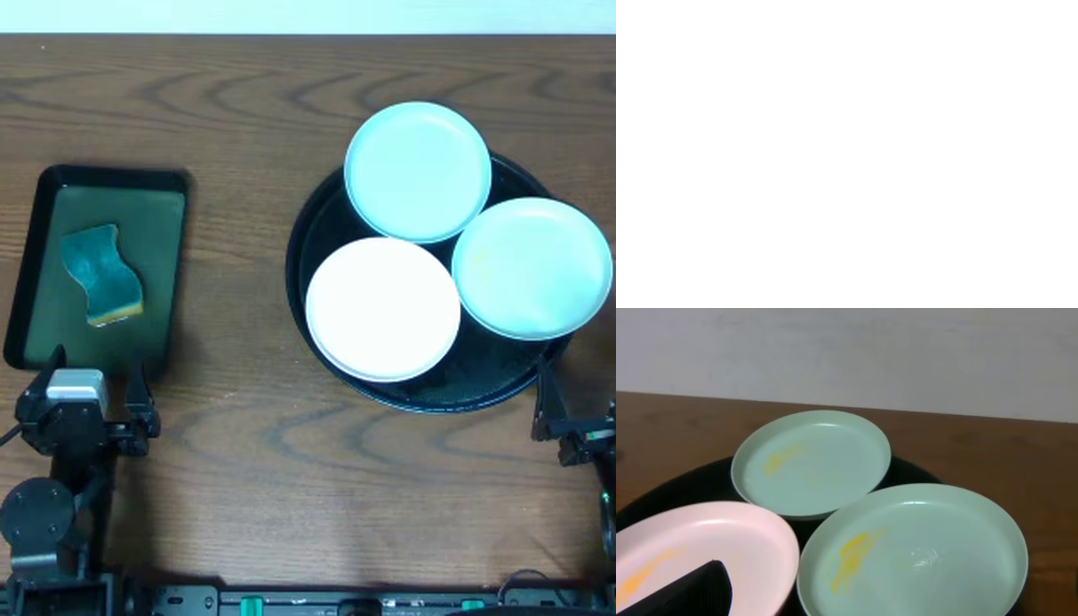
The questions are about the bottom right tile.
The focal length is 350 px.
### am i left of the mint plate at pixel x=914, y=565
Yes.

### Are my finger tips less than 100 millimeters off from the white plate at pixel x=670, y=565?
No.

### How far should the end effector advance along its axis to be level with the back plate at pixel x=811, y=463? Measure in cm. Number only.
31.0

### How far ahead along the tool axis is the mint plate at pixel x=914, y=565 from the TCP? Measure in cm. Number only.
16.3

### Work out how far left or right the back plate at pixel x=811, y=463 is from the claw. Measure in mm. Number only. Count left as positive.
+100

